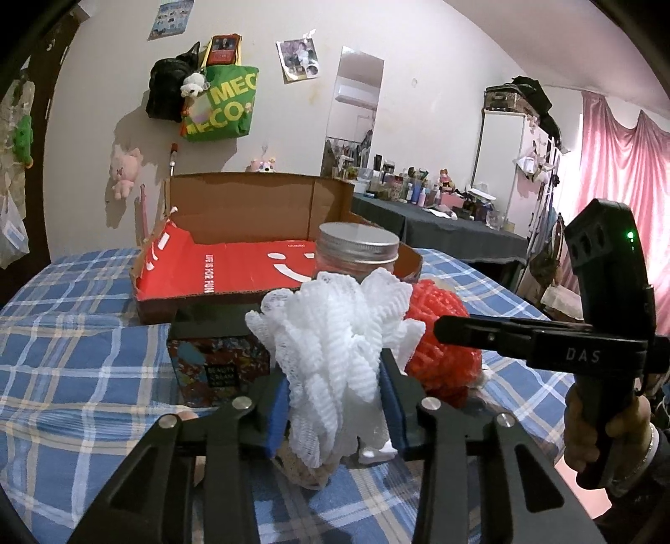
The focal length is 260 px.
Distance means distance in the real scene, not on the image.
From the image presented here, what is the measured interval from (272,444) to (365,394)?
44 mm

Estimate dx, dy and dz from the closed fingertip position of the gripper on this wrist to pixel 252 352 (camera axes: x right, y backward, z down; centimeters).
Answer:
(-5.3, -2.4, 0.5)

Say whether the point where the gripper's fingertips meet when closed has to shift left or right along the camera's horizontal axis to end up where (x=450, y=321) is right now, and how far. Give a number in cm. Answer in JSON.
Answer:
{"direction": "right", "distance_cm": 6.7}

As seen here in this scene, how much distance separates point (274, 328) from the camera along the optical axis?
11.4 cm

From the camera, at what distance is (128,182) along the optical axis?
2.812ft

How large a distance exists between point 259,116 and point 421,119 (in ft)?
3.480

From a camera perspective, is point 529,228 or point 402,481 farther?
point 529,228

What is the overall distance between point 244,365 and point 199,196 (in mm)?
373

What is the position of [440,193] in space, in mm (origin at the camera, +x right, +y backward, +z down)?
(642, -1397, -590)

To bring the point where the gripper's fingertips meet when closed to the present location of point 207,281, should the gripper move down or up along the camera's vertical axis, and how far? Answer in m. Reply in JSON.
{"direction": "up", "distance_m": 0.047}

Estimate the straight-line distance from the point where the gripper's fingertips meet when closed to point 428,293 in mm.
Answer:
84

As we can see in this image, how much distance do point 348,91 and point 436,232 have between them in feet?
3.210

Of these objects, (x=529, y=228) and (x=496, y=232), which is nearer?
(x=496, y=232)

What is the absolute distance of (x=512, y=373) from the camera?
0.237m

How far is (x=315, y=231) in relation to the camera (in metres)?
0.526

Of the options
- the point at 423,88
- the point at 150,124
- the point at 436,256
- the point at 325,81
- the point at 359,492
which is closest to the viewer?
the point at 359,492

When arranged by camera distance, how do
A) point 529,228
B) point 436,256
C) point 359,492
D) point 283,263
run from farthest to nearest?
point 529,228
point 436,256
point 283,263
point 359,492

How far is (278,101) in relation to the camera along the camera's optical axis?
1051 mm

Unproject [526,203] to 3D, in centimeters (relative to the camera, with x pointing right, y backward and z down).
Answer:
(148.7, -150.9, -67.9)

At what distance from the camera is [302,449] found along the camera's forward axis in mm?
97

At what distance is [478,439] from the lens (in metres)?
0.061

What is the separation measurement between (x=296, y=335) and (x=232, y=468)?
0.063 meters

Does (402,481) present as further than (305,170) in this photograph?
No

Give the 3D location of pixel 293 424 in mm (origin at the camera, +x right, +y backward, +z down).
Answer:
(-18, -101, 59)

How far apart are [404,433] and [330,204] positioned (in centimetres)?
49.8

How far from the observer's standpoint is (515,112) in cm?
120.5

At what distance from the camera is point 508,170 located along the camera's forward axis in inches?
56.50
